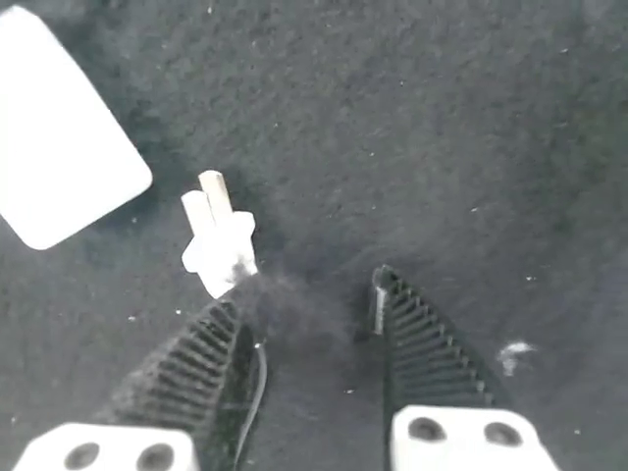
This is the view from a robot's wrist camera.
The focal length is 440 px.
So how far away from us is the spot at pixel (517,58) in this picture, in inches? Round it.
5 in.
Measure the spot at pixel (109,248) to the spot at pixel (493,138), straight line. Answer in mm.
115 mm.
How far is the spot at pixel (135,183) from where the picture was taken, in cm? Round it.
12 cm.
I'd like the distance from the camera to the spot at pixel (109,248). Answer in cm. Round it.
13 cm.
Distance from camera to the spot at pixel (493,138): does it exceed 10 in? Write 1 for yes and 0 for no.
0
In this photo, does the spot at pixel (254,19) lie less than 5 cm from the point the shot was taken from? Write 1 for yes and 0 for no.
0
